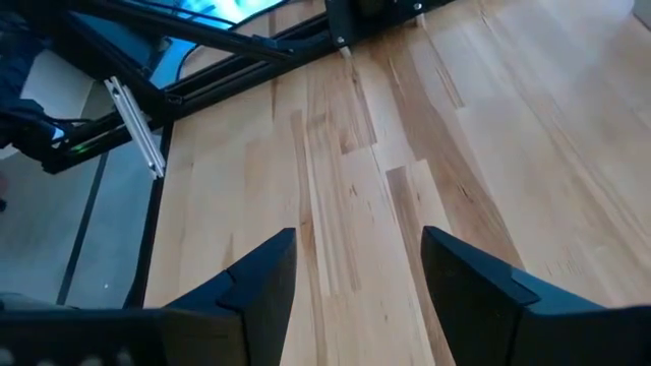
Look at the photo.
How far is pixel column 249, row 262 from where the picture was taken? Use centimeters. approx. 7.9 cm
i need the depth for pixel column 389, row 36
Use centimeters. approx. 44.9 cm
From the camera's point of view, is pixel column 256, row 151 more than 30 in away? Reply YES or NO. NO
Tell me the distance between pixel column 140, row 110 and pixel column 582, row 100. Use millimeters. approx. 572 mm
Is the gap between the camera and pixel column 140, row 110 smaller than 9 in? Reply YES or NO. NO
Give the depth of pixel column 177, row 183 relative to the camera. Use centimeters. approx. 46.9 cm
